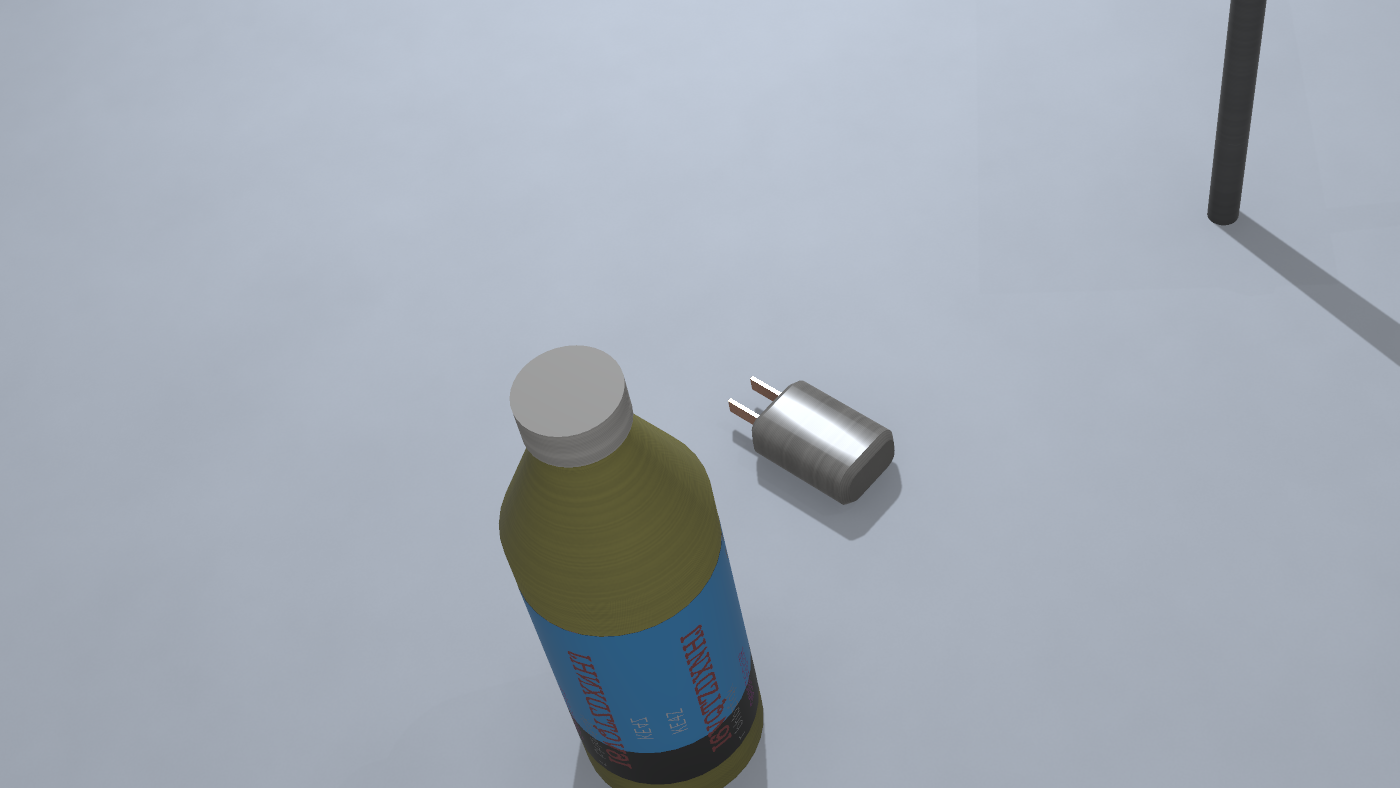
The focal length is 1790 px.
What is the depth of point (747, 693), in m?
0.559
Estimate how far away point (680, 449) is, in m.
0.495
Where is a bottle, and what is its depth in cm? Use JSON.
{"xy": [628, 580], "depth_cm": 47.7}
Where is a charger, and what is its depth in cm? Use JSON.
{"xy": [819, 439], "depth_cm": 63.3}
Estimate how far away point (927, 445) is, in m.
0.649
